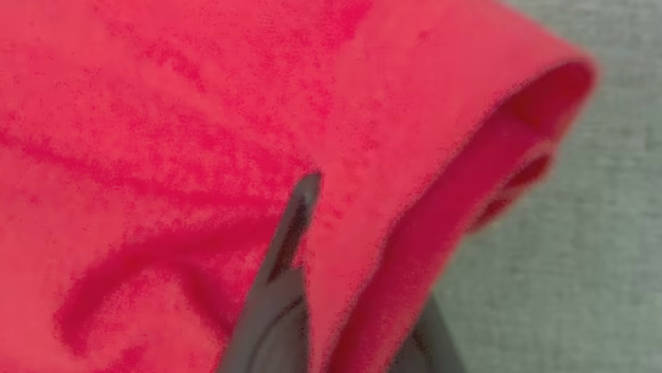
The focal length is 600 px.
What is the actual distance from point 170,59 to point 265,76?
0.021m

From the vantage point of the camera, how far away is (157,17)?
0.395ft

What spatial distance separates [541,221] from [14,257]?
11.1cm

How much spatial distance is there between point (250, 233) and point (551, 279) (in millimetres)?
60

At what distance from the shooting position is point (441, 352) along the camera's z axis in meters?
0.071

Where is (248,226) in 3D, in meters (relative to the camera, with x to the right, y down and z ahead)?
(-0.017, 0.008, 0.120)

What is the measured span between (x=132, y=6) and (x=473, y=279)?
0.089 meters

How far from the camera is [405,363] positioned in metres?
0.070

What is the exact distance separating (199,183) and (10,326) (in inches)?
2.12

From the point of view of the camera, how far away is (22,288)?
0.129 metres

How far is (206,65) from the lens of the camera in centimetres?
12.0

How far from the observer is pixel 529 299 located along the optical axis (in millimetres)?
118

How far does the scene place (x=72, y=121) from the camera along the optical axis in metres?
0.128

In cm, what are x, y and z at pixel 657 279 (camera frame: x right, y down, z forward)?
(6.3, 1.8, 11.4)

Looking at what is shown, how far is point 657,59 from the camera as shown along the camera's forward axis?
112 millimetres

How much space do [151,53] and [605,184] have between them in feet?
0.308

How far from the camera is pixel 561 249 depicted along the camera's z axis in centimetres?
11.6

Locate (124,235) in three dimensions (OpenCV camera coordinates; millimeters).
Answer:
(-43, 10, 124)
